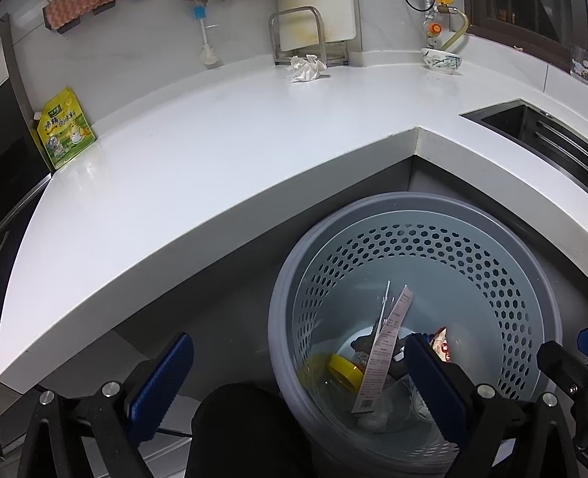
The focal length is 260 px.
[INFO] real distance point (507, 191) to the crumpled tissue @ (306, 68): 38.7 cm.
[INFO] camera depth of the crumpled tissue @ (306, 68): 40.8 cm.
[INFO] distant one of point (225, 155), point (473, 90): Point (473, 90).
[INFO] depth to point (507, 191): 18.4 cm.
